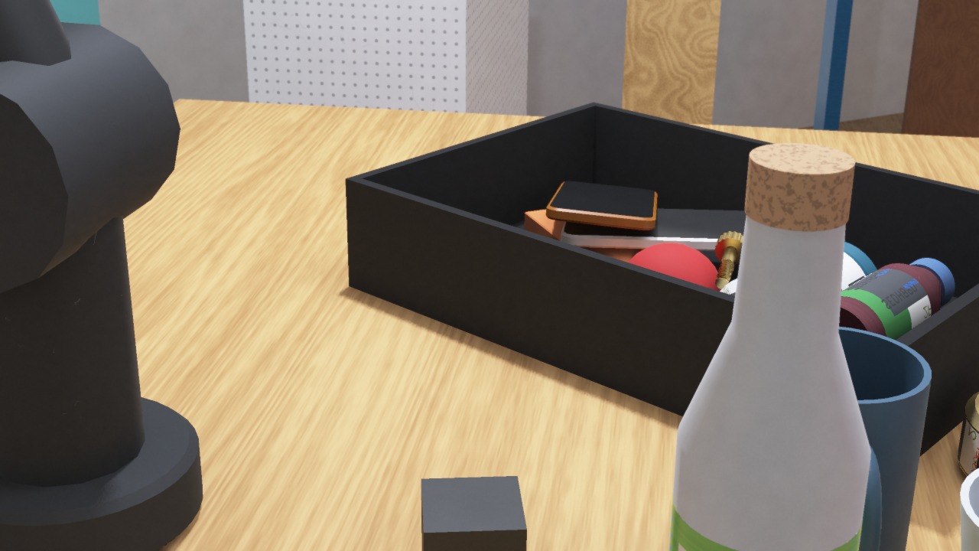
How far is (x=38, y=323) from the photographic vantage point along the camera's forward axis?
0.559m

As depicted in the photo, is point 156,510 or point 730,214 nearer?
point 156,510

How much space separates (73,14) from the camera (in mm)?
1891

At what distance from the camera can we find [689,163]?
0.987m

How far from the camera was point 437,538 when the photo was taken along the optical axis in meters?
0.546

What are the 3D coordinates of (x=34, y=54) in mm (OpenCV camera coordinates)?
(-181, -88, 533)

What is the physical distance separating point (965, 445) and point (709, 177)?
359mm

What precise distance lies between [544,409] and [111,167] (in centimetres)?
28.9

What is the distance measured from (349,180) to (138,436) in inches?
11.31

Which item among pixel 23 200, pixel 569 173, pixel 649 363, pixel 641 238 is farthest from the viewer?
pixel 569 173

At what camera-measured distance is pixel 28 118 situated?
0.503 meters

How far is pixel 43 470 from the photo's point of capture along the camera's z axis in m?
0.584

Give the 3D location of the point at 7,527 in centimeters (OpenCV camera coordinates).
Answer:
(-20.4, 10.7, 56.8)

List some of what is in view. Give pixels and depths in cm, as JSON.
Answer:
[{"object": "bolt", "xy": [727, 255], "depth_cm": 77.6}]

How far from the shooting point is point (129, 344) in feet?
1.960

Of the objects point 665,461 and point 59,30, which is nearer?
point 59,30

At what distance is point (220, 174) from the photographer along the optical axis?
1.107 meters

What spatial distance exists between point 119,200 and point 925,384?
0.340 m
